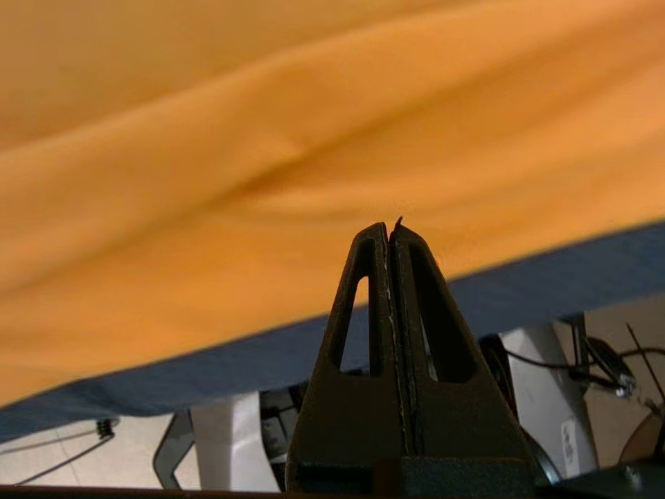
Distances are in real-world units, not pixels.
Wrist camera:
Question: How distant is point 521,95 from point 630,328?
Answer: The actual distance between point 630,328 and point 521,95 is close to 1.040 meters.

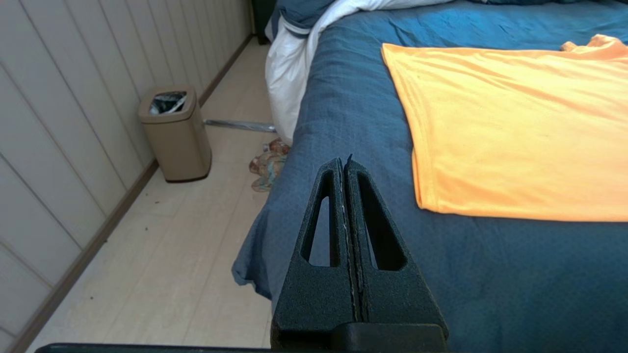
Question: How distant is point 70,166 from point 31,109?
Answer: The actual distance between point 31,109 and point 70,166 is close to 0.202 meters.

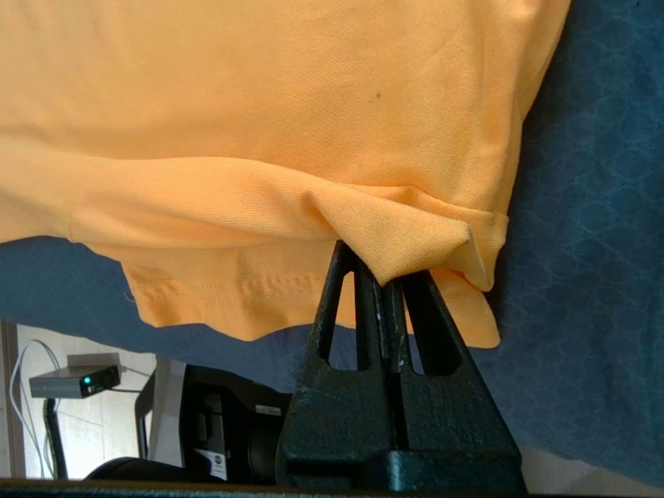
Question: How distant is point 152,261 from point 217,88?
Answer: The actual distance between point 217,88 and point 152,261 is close to 0.082 meters.

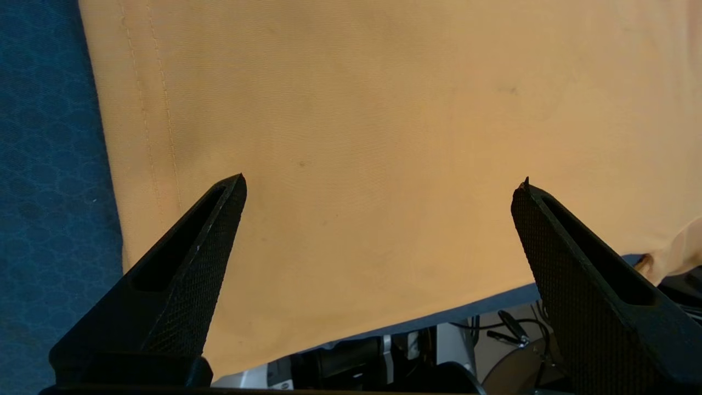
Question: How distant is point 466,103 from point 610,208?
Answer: The actual distance between point 610,208 and point 466,103 is close to 0.164 meters.

